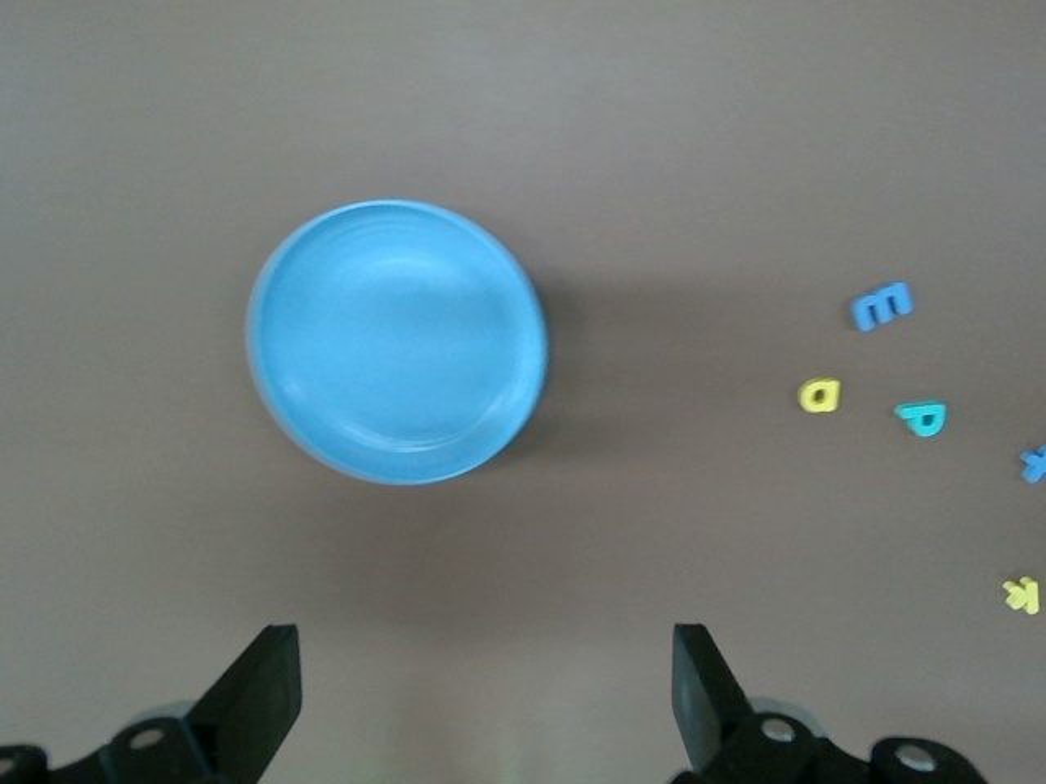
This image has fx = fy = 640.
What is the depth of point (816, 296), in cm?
44.0
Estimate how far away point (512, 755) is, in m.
0.57
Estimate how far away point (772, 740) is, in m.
0.10
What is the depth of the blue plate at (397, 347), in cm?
42.9
